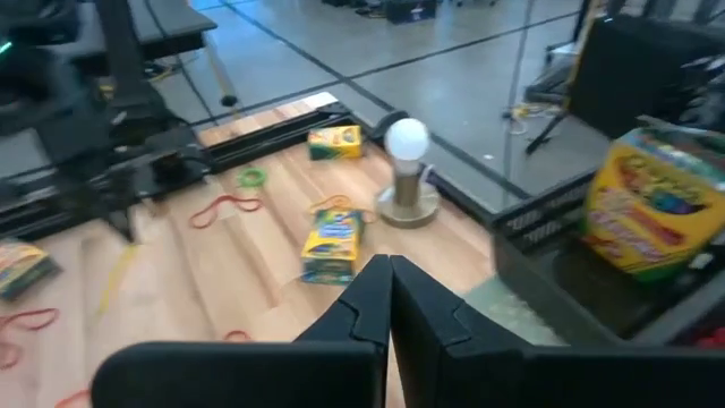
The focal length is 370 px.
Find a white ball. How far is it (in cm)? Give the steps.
Position in the image: (406, 135)
Opposite edges: (385, 139), (428, 139)
Span in the image = 428 - 385 = 43 px
Actual span: about 5.8 cm
Depth = focal length * actual span / span in the image = 370 * 5.8 / 43 = 49.9 cm
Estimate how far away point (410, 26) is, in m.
4.043
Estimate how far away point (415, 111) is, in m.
2.552
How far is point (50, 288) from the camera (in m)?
0.503
